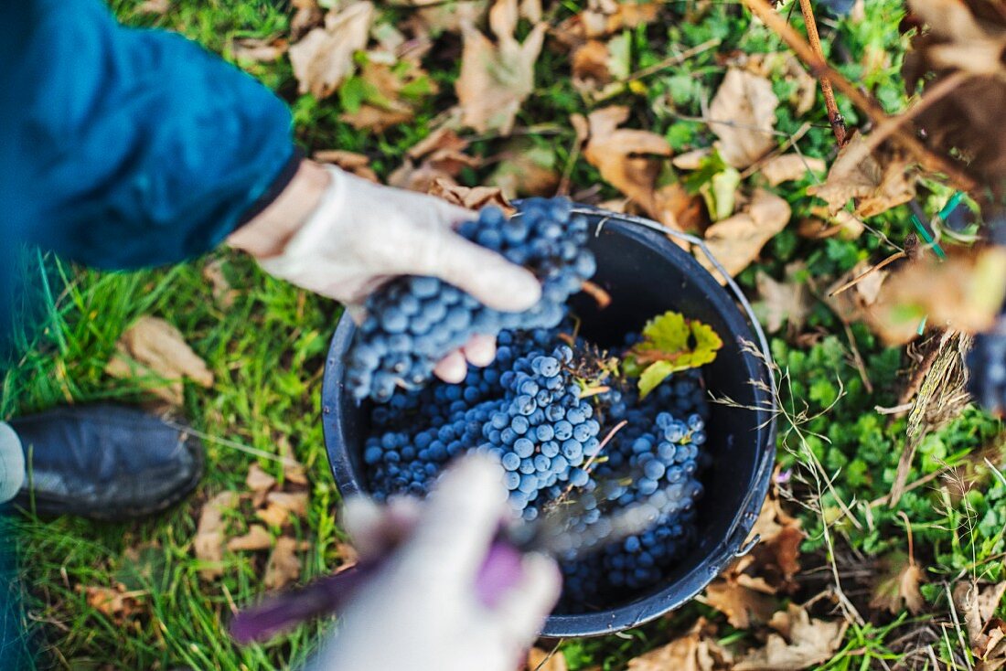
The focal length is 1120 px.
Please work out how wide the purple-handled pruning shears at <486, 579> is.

2.2 inches.

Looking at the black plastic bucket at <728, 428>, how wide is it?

11.7 inches.

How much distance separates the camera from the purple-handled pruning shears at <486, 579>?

22.4 inches.

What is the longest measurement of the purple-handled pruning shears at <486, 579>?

8.9 inches.

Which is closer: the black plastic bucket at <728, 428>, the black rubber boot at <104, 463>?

The black plastic bucket.

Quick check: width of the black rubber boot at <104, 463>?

3.7 inches.

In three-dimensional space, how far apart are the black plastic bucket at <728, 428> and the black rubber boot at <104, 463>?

20.0 inches.

